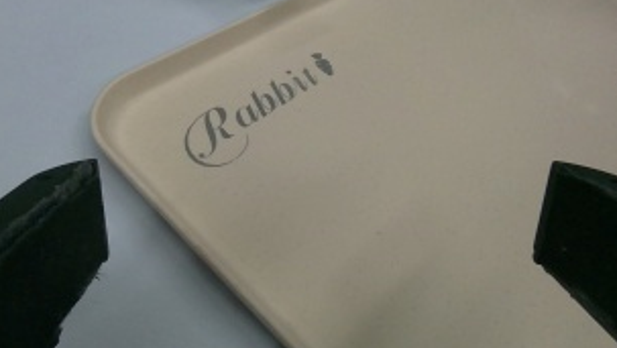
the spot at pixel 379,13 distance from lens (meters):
0.29
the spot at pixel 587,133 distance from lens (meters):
0.24
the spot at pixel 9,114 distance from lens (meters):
0.20
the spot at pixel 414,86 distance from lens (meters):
0.25
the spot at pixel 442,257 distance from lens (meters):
0.18
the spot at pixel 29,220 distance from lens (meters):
0.06
